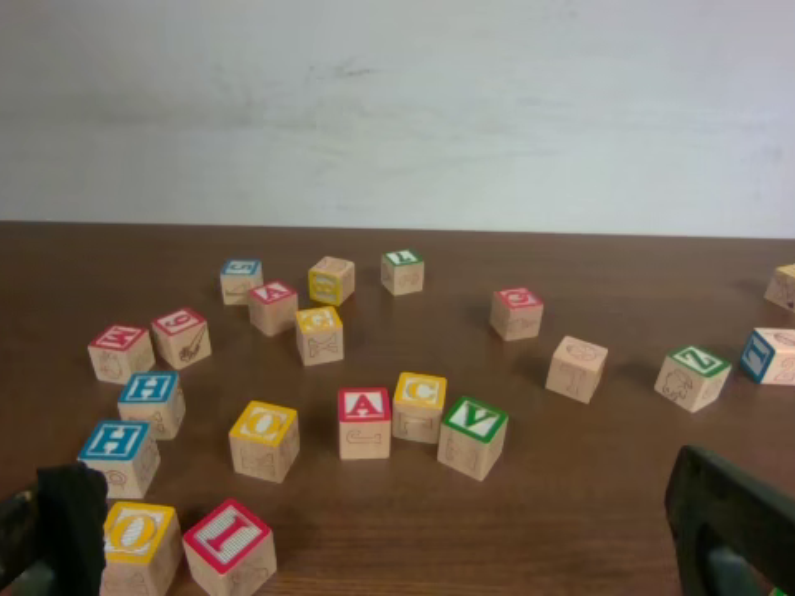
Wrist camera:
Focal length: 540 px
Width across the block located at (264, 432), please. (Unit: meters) Just about 0.041 meters.
